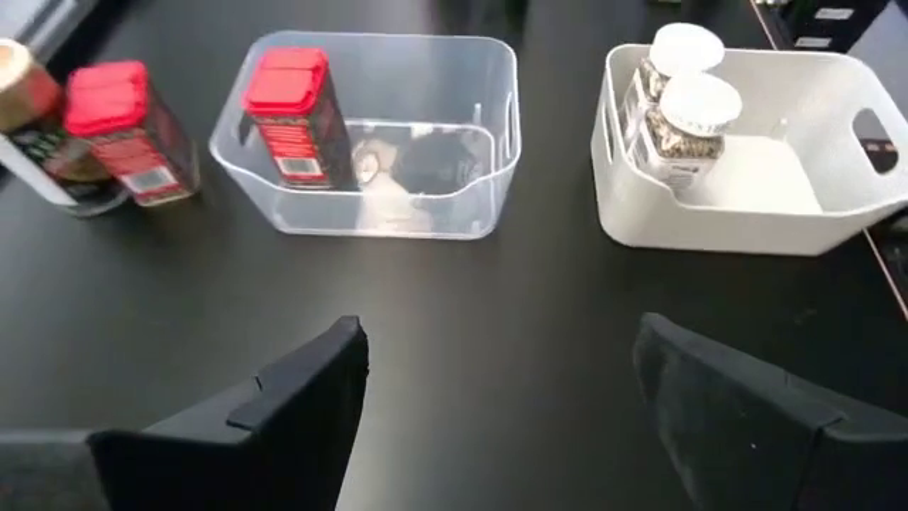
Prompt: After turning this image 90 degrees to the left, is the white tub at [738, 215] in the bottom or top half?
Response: Top

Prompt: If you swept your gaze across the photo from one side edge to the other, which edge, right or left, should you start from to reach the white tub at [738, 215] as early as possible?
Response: Right

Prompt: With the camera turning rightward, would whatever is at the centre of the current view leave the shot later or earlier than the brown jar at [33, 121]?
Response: Later

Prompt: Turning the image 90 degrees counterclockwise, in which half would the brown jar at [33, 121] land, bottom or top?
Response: Bottom

